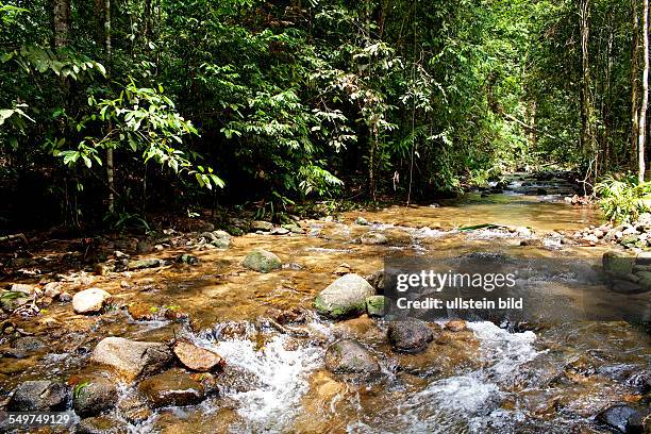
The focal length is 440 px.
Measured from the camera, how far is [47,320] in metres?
4.09

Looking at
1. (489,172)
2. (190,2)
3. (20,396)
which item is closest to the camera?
(20,396)

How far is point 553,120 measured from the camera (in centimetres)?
1917

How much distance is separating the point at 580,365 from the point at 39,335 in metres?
4.57

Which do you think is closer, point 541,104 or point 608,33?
point 608,33

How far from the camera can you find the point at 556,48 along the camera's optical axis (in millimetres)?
15703

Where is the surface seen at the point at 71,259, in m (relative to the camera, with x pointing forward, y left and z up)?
(5.81, 3.37, -0.56)

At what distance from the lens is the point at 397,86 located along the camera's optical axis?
1144 centimetres

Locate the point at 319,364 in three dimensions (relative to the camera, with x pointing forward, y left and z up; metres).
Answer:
(3.65, 0.05, -1.23)

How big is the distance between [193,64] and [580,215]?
9.27 metres

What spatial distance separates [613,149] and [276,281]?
1658cm

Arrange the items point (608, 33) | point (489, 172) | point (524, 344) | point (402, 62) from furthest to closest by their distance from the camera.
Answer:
1. point (489, 172)
2. point (608, 33)
3. point (402, 62)
4. point (524, 344)

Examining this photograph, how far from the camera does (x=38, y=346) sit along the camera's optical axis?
363 centimetres

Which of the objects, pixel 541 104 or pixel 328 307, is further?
pixel 541 104

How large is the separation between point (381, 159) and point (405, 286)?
6410 mm

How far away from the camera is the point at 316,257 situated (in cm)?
652

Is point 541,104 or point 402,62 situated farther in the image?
point 541,104

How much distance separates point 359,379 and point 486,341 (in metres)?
1.37

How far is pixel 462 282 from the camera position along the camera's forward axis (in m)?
5.50

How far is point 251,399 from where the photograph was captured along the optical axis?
3.26m

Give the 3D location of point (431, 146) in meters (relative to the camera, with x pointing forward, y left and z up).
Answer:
(11.91, -2.88, 1.93)

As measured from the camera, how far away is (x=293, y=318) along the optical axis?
14.2 feet

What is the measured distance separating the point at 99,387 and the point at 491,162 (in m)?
13.4
